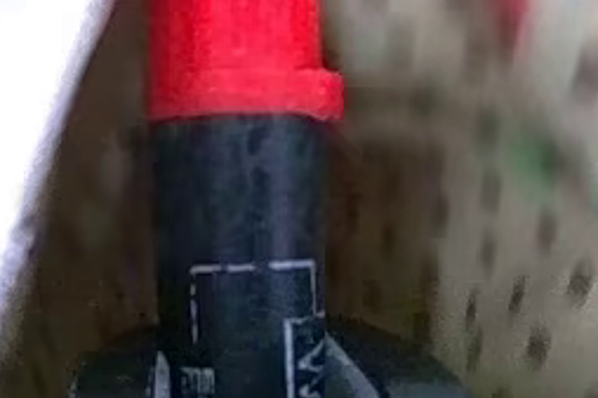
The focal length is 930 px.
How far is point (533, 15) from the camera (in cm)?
8.2
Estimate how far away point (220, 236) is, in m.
0.087
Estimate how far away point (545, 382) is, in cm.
9.5
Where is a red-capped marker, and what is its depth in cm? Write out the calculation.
Pixel: (241, 231)
Edges: (158, 310), (323, 310)
Size in pixels = 323 - 158 = 165 px
Actual size ≈ 1.6 cm
Depth = focal length · actual size / size in pixels = 930 · 1.6 / 165 = 9.0 cm
